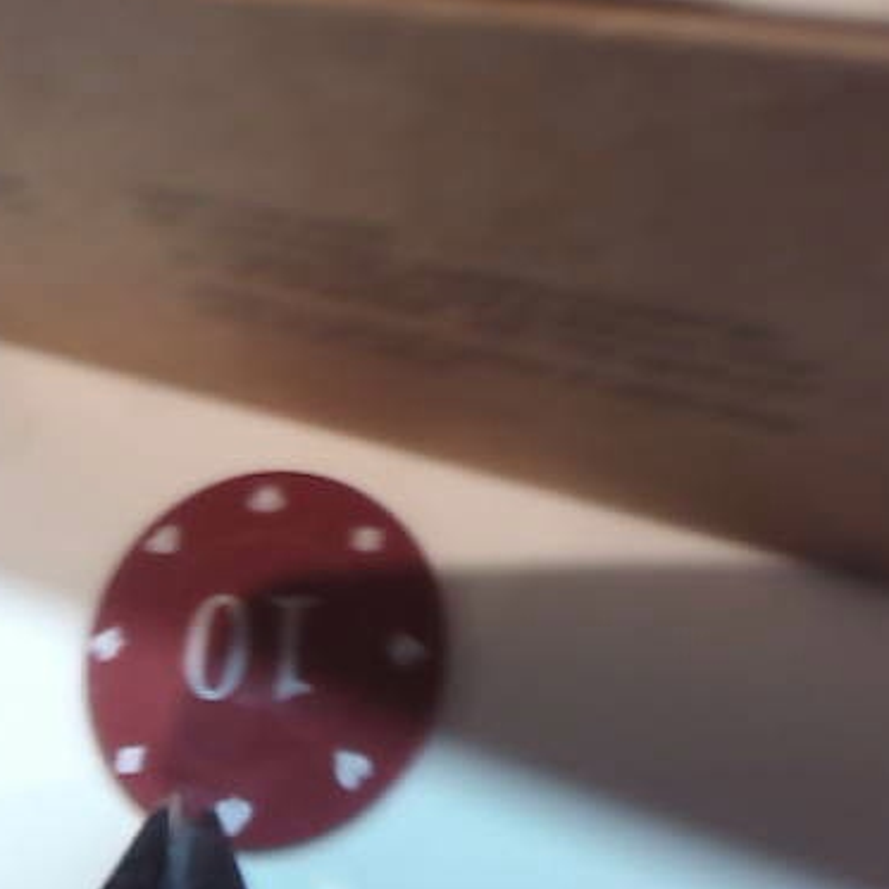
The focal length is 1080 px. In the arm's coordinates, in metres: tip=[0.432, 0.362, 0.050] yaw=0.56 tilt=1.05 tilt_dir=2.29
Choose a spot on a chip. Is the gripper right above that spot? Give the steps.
Chip: pixel (265, 656)
Spot straight below the gripper: (225, 830)
Error right in the image ≈ 0.003 m
Error up in the image ≈ 0.017 m
Image right, in the arm's axes = (cos(yaw), sin(yaw)) = (cos(0.56), sin(0.56)) = (0.847, 0.531)
Image up, in the arm's axes = (-sin(yaw), cos(yaw)) = (-0.531, 0.847)
Move = error right · image right + error up · image up = 0.003 · (0.847, 0.531) + 0.017 · (-0.531, 0.847) = (-0.006, 0.016) m
Goal = tip + move = (0.432, 0.362) + (-0.006, 0.016) = (0.426, 0.378) m
Length of the move = √((-0.006)² + 0.016²) = 0.017 m
Lined up (within 0.02 m)? 0.017 < 0.02, so yes
